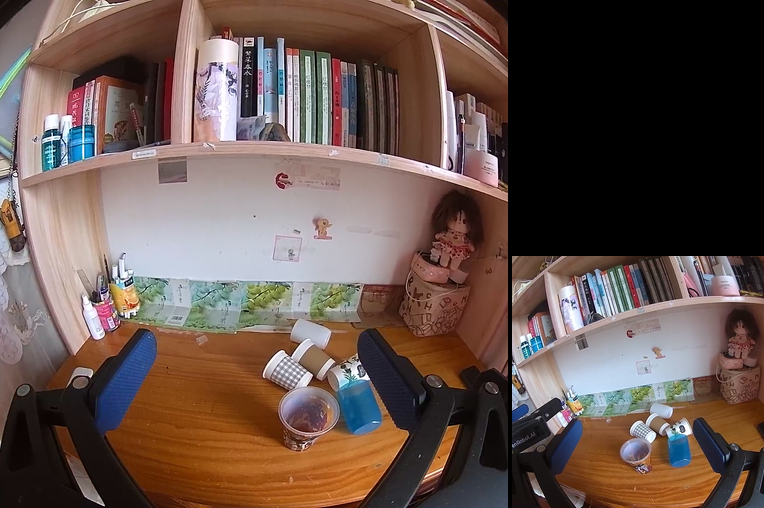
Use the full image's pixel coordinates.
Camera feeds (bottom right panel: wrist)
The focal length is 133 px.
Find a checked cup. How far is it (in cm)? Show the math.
Pixel: (642, 430)
Opposite edges: (631, 426), (656, 436)
Apparent size = √((656 − 631)² + (436 − 426)²) = 27 px
Real size ≈ 10.2 cm
Distance = focal length × real size ÷ apparent size = 133 × 10.2 ÷ 27 = 50.2 cm
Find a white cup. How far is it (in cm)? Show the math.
Pixel: (661, 410)
Opposite edges: (650, 407), (672, 414)
Apparent size = √((672 − 650)² + (414 − 407)²) = 23 px
Real size ≈ 10.4 cm
Distance = focal length × real size ÷ apparent size = 133 × 10.4 ÷ 23 = 60.1 cm
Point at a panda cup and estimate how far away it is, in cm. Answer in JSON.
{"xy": [679, 428], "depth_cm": 43.1}
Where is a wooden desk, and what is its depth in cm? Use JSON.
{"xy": [711, 482], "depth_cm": 25.2}
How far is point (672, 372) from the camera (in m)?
0.657
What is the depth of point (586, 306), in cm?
42.4
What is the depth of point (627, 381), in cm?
72.4
